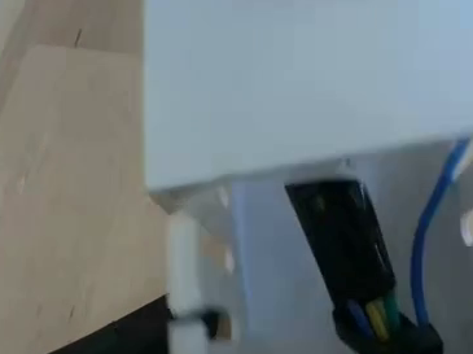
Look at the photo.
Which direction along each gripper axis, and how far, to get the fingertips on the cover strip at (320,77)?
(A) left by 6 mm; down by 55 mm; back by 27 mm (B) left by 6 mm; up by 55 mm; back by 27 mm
(B)
